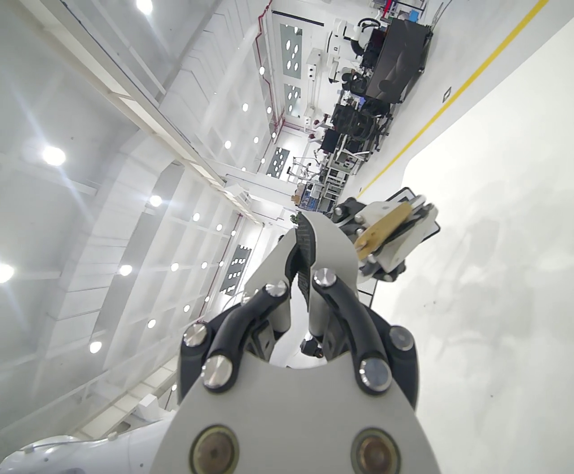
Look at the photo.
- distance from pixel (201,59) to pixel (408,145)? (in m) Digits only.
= 3.78
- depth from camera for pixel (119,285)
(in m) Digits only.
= 3.70
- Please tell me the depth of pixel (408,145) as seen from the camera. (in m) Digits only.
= 2.71
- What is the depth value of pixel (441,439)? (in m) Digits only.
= 0.22
